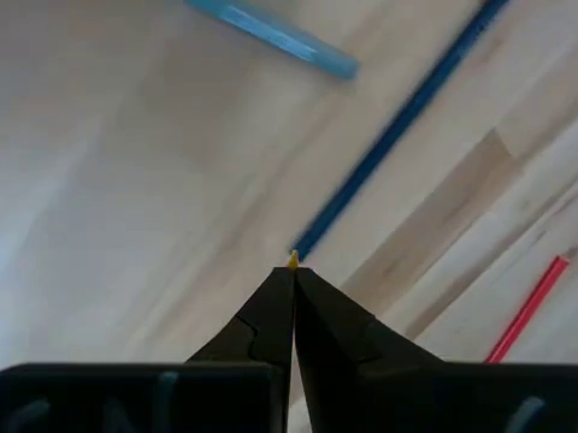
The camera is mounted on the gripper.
[request] In this image, which is closer: the point at (x=448, y=326) or the point at (x=552, y=361)?
[reply] the point at (x=448, y=326)
[request] In this image, which is closer: the point at (x=456, y=350) or the point at (x=311, y=386)?
[reply] the point at (x=311, y=386)
[request] In this image, which is closer: the point at (x=130, y=331) or the point at (x=139, y=170)?
[reply] the point at (x=139, y=170)
[request] From the camera, how far is the point at (x=193, y=190)?
[reply] 0.140 meters
[request] Please determine how far apart the point at (x=139, y=170) and the point at (x=552, y=361) are.
[reply] 0.397 meters
[request] How far off is the point at (x=193, y=190) from the point at (x=311, y=386)?
[reply] 0.083 meters
